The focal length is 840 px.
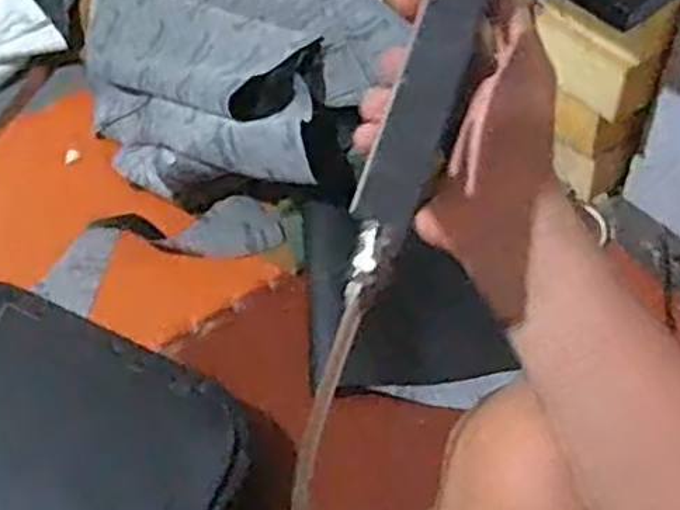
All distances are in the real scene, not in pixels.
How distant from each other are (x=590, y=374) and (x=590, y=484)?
0.054 meters

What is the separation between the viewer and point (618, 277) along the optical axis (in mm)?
400

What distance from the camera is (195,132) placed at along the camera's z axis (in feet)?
3.375

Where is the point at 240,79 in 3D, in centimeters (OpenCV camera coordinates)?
(-12.1, -22.1, 106.2)

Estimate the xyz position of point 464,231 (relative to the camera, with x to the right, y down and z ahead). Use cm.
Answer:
(6.4, -1.2, 42.2)

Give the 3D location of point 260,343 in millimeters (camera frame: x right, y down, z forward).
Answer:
(-95, 109, 1050)

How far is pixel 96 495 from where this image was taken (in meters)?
0.796

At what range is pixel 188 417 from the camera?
2.783ft

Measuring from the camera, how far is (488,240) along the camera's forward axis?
1.378 ft

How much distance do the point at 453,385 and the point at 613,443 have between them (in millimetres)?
549

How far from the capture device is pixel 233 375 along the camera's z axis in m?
1.034

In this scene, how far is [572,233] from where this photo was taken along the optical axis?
401mm

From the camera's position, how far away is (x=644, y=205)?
111.1 centimetres

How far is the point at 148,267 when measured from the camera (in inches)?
43.00

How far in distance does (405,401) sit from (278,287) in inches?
8.88
